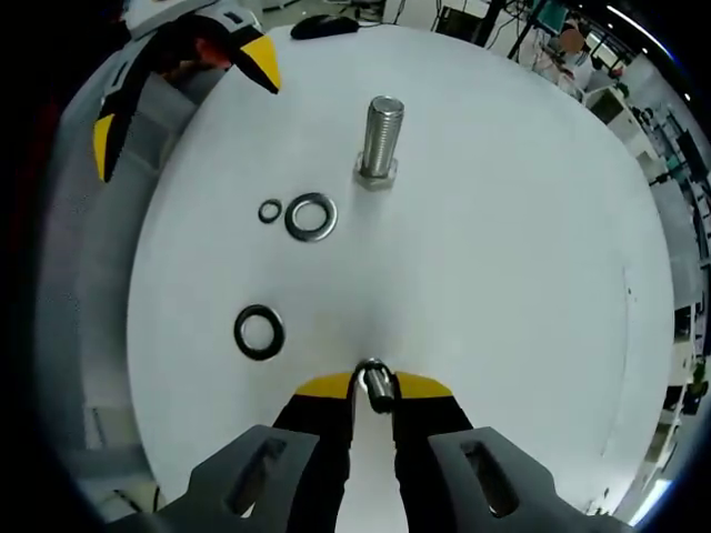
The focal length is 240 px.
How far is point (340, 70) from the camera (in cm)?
19.5
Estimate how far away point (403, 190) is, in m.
0.16
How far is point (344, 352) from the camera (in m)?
0.14
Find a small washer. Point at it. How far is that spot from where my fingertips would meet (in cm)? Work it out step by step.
Where the fingertips would meet: pixel (370, 378), depth: about 12.5 cm
Small washer: pixel (312, 199), depth: about 15.5 cm
Ahead = object depth - fingertip depth = 15.5 - 12.5 = 3.0 cm
Right of the fingertips: about -3.9 cm
Down from the fingertips: about -11.1 cm
Straight-line distance = sqrt(ahead^2 + right^2 + down^2) = sqrt(3.0^2 + (-3.9)^2 + (-11.1)^2) = 12.1 cm
